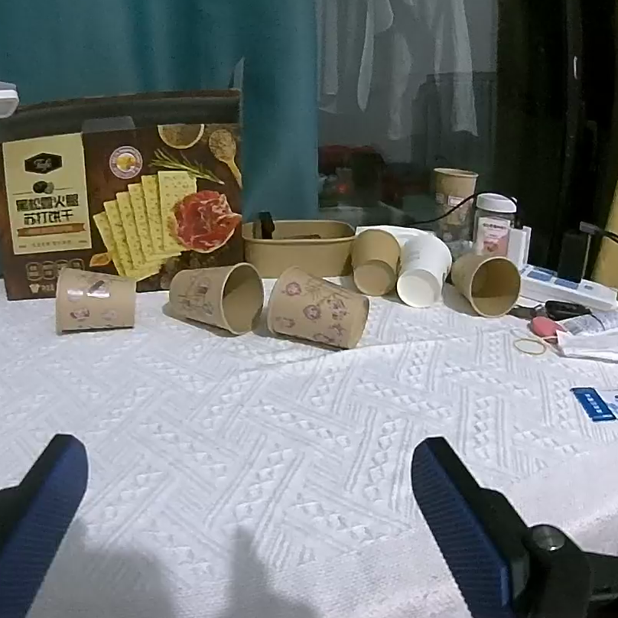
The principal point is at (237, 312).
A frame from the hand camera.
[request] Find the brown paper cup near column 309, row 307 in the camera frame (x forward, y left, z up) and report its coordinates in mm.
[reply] (441, -60, 3)
